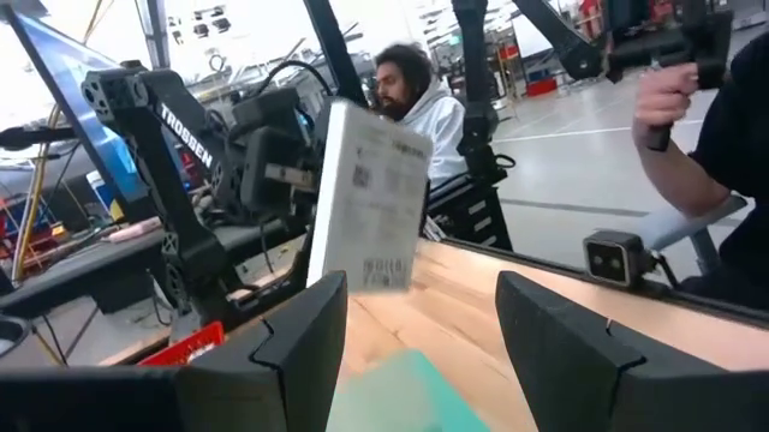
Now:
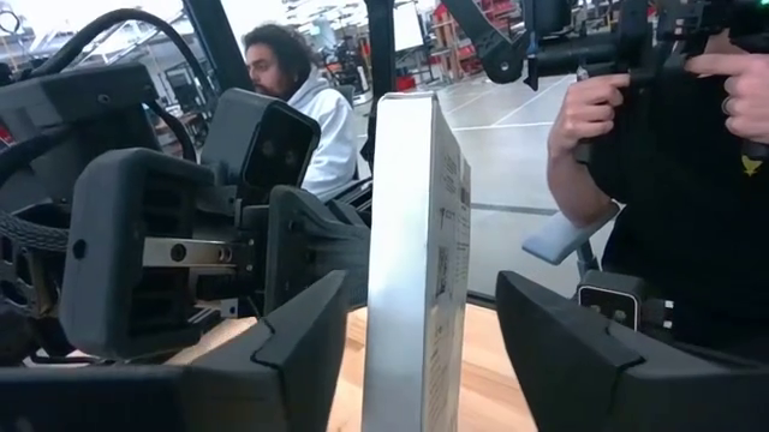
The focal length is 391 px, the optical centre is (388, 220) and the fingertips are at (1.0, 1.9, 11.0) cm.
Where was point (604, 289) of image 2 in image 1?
[602, 242]
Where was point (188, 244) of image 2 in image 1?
[286, 168]
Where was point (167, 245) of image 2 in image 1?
[277, 168]
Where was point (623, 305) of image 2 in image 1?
[617, 255]
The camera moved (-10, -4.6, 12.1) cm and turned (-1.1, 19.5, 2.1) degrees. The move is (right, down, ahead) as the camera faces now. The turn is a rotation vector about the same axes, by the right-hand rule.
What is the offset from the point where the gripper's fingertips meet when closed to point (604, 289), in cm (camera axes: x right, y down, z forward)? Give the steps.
Same point in image 1: (602, 242)
Lens distortion: small
Without the rotation = (602, 242) rotated by (1.1, -19.5, -2.1) degrees = (452, 228)
Shift in x = 452 - 604 = -152 px
Pixels from centre = 452 - 388 = 64 px
Depth = (focal length · move right - pixels from centre · move ahead) / shift = (391 · (-10) - 64 · 12.1) / (-152) = (-3910 - 774.4) / (-152) = -4684.4 / (-152) = 30.8 cm
Right of the camera ≈ 17.3 cm
Down from the camera ≈ 5.6 cm
From the fingertips = (right, down, depth) - fingertips = (17.3, 5.6, 30.8) - (1.0, 1.9, 11.0) = (16.3, 3.7, 19.8) cm
Between the fingers? no
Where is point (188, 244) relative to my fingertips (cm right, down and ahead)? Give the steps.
Same point in image 1: (286, 168)
Lens distortion: small
Without the rotation = (286, 168) rotated by (1.1, -19.5, -2.1) degrees = (120, 158)
Shift in y = 158 - 244 = -86 px
Pixels from centre = 158 - 220 = -62 px
Depth = (focal length · move down - pixels from centre · move ahead) / shift = (391 · (-4.6) - (-62) · 12.1) / (-86) = (-1798.6 - (-750.2)) / (-86) = -1048.4 / (-86) = 12.2 cm
Right of the camera = (x - centre x) · depth / focal length = (188 - 388) · 12.2 / 391 = -6.2 cm
Down from the camera = (y - centre y) · depth / focal length = (244 - 220) · 12.2 / 391 = 0.7 cm
From the fingertips = (right, down, depth) - fingertips = (-6.2, 0.7, 12.2) - (1.0, 1.9, 11.0) = (-7.2, -1.2, 1.2) cm
Between the fingers? no
